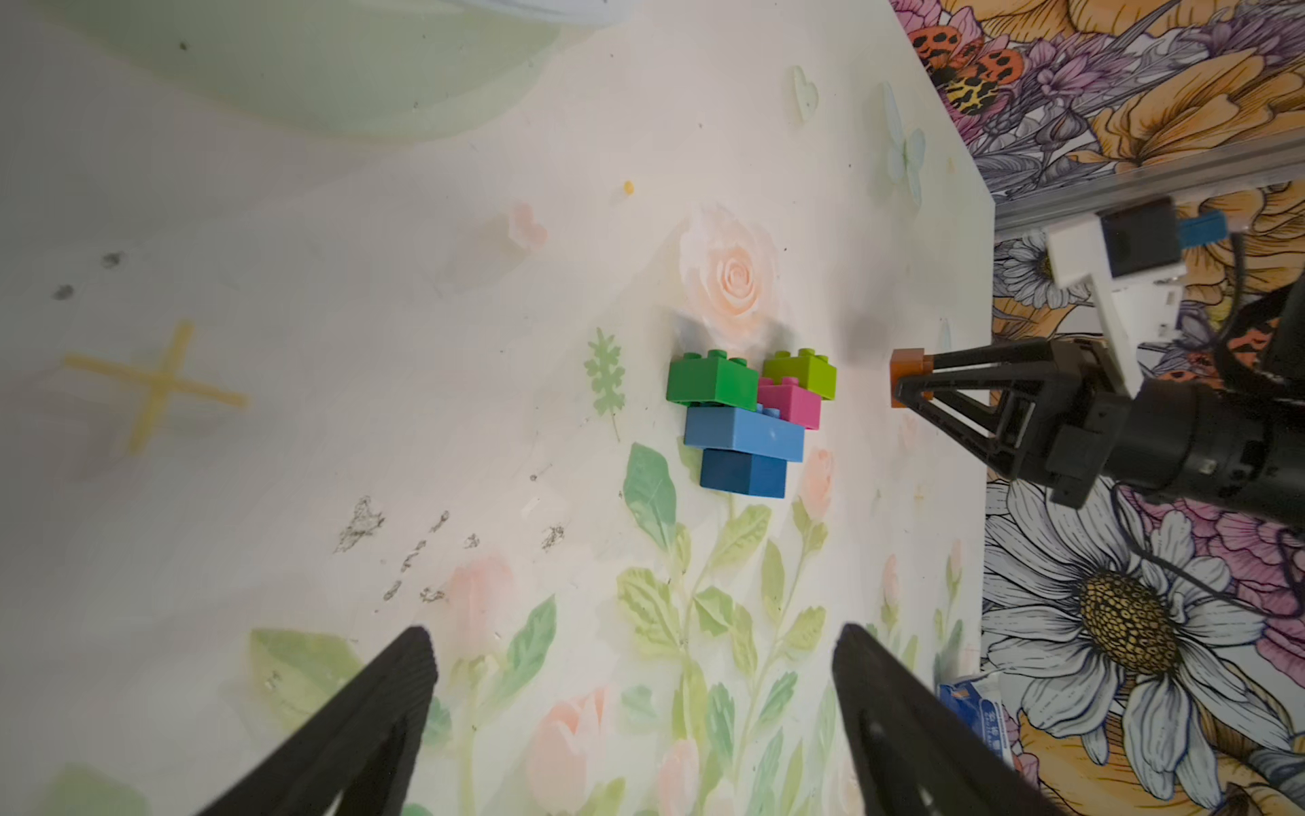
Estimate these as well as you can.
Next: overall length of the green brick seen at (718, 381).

about 4.4 cm

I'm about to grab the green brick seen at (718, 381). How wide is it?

about 2.4 cm

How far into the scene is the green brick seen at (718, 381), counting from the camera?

about 21.4 cm

